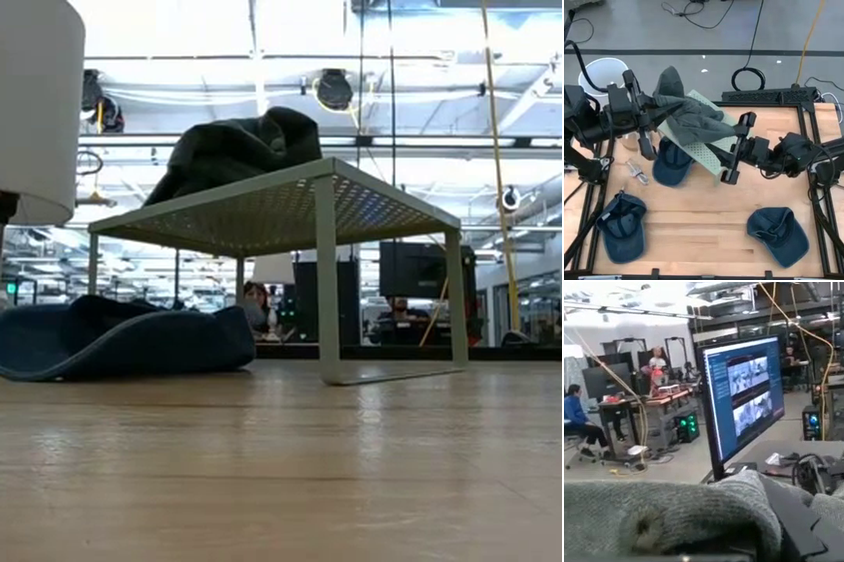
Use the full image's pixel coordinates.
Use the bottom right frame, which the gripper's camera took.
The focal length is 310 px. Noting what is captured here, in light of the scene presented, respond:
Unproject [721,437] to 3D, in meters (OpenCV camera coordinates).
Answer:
(0.066, 0.057, 1.149)

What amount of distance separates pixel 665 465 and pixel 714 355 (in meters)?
3.74

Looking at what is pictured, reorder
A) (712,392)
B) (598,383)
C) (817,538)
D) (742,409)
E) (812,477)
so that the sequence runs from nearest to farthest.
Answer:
(817,538), (812,477), (712,392), (742,409), (598,383)

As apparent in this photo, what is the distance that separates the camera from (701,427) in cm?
638.9

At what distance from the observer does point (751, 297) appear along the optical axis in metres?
5.94

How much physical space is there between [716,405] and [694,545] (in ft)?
3.48

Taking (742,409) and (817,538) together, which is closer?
(817,538)

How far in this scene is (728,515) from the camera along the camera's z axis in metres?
0.07

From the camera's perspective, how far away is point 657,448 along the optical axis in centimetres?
546.3

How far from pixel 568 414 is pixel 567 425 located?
0.21 metres

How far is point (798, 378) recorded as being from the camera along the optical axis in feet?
19.60

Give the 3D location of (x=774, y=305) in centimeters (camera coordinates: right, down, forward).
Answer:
(130.5, -213.1, 576.1)

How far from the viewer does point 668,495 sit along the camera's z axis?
0.221ft

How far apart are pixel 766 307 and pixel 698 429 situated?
2.65 metres

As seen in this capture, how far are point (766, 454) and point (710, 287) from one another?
4920 millimetres

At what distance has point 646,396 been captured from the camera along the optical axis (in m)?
5.32

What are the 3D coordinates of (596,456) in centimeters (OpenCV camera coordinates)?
(-173.4, 55.5, 518.8)

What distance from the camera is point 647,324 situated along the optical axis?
6.29 m

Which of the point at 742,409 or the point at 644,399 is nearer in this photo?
the point at 742,409

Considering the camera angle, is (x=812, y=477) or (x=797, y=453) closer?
(x=812, y=477)

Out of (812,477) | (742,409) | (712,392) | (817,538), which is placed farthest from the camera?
(742,409)

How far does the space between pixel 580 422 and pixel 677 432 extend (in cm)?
163.4

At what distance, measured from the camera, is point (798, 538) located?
64mm
